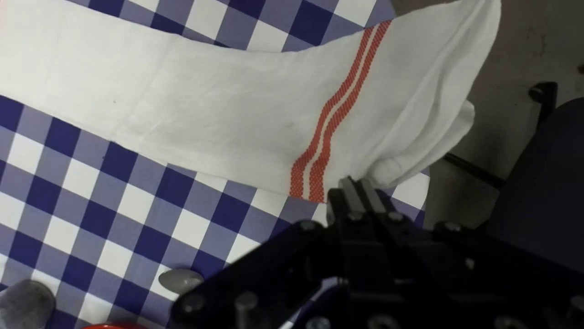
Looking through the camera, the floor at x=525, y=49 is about 47in away.
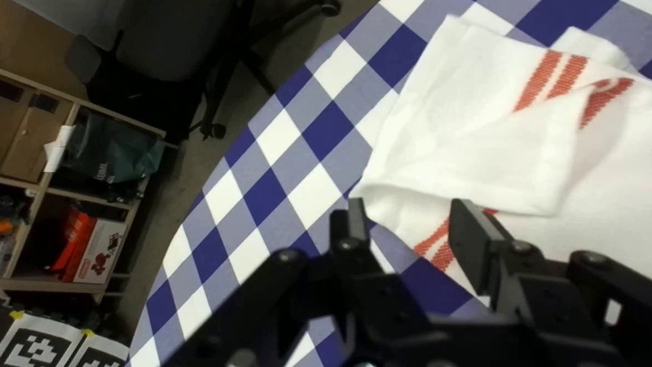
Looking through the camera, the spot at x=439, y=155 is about 11in away.
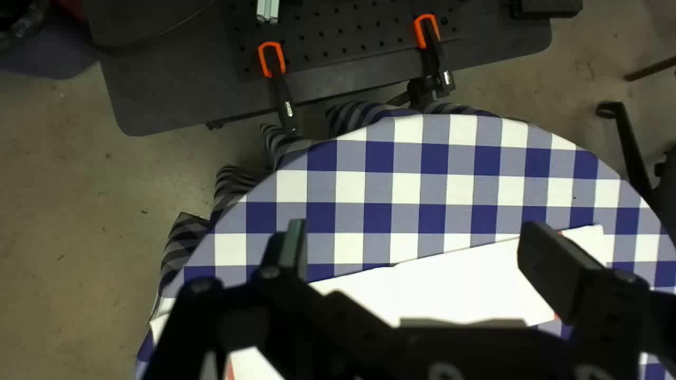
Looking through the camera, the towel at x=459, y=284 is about 23in away.
